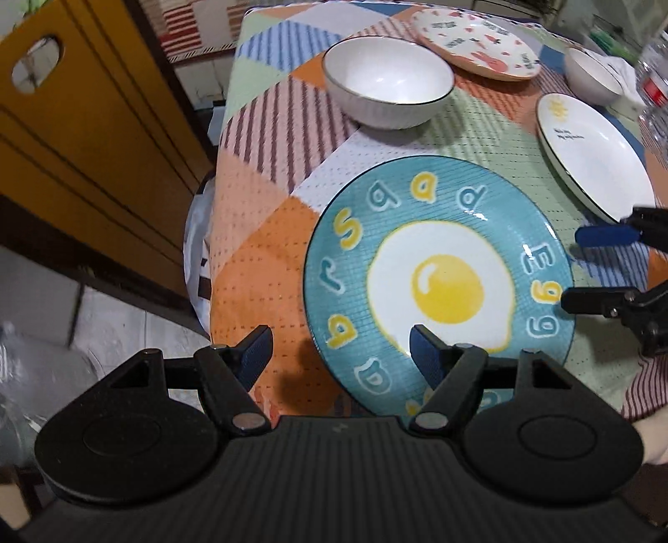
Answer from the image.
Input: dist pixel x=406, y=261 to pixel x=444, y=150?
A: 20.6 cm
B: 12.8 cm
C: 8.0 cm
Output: B
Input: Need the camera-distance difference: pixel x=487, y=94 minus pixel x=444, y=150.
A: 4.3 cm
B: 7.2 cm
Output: A
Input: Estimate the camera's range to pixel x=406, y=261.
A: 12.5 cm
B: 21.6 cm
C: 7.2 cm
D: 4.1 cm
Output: B
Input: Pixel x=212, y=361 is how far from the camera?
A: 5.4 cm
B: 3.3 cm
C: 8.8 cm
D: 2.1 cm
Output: C
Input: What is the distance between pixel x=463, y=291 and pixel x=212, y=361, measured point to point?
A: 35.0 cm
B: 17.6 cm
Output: B
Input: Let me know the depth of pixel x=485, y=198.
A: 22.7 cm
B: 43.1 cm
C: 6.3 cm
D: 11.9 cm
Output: A
